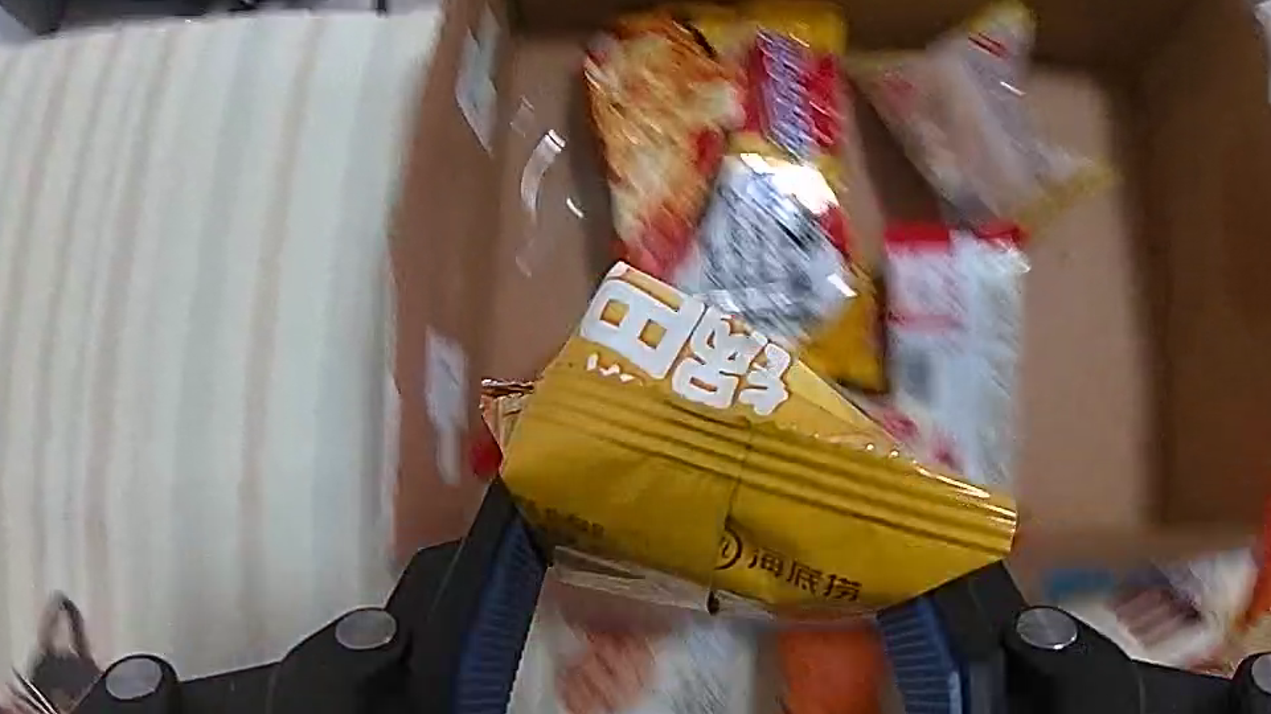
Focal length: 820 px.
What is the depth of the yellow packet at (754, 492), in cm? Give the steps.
Real span ≈ 2.7 cm
Edges: (696, 581), (826, 383)
Apparent span = √((826 − 696)² + (581 − 383)²) = 237 px
Depth = focal length × real span / apparent span = 820 × 2.7 / 237 = 9.3 cm
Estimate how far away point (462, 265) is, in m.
0.31
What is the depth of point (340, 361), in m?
0.36
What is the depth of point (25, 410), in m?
0.33
